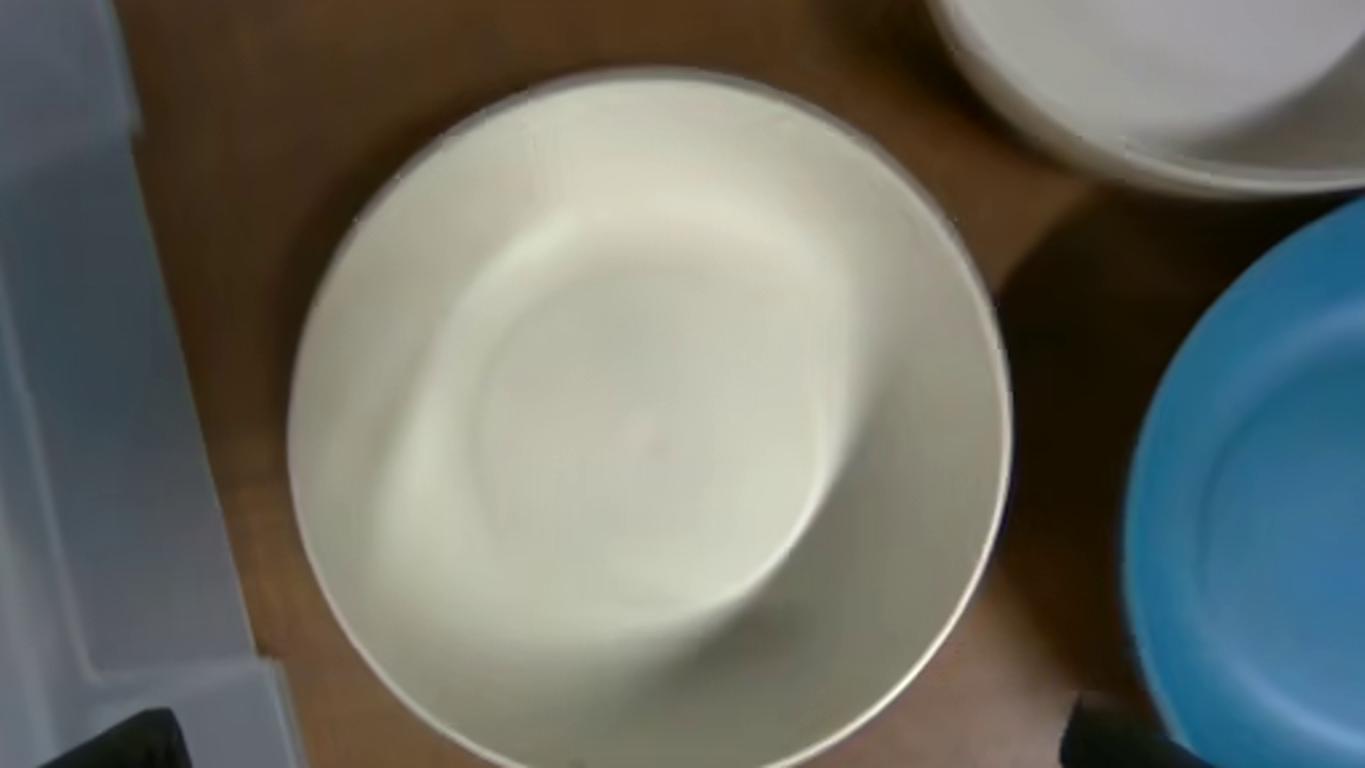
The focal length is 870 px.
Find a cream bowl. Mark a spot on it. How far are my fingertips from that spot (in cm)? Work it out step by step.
Where the fingertips would meet: at (603, 760), depth ~ 9.5 cm
Cream bowl: at (646, 425), depth ~ 29.2 cm
Forward = object depth - fingertip depth = 29.2 - 9.5 = 19.7 cm
Right of the fingertips ~ 1.4 cm
Down from the fingertips ~ -4.1 cm
Total distance = sqrt(forward**2 + right**2 + down**2) = sqrt(19.7**2 + 1.4**2 + (-4.1)**2) = 20.2 cm
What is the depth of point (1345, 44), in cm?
27.6
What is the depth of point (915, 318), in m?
0.259
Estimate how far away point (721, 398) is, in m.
0.289
